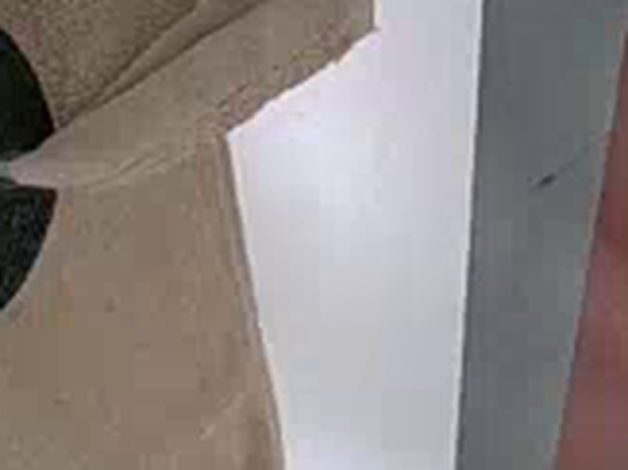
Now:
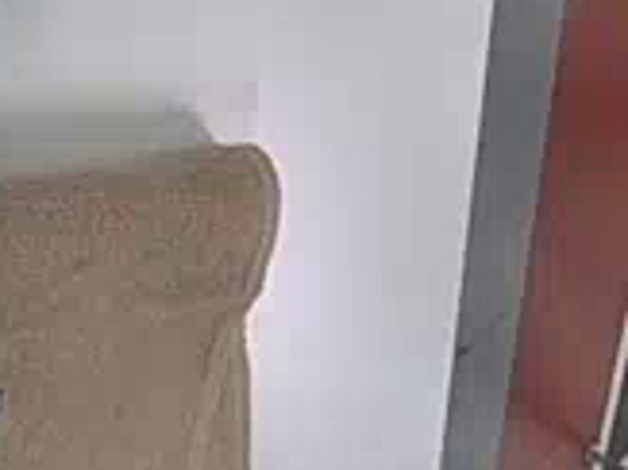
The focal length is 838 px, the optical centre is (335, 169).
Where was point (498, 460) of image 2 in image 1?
[585, 291]
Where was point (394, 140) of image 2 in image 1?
out of view
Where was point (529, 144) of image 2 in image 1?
out of view
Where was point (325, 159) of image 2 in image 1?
out of view
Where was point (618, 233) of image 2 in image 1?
out of view
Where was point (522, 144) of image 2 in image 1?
out of view
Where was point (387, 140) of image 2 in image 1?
out of view
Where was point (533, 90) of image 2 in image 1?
out of view
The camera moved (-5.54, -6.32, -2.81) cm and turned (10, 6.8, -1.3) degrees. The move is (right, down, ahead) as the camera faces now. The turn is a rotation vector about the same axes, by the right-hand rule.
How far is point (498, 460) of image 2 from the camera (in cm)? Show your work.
Same point in image 1: (585, 291)
Lens distortion: small
Corrected for the turn = (585, 291) rotated by (-10, -6.8, 1.3) degrees = (483, 445)
Parallax in x = 483 - 498 = -15 px
Pixels from centre = 483 - 335 = 148 px
Depth = (focal length * move right - pixels from centre * move ahead) / parallax = (838 * (-5.54) - 148 * (-2.81)) / (-15) = (-4642.52 - (-415.88)) / (-15) = -4226.64 / (-15) = 281.8 cm
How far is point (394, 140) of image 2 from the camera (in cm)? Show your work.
Same point in image 1: out of view, so can't triangulate
Depth ~ 44.4 cm
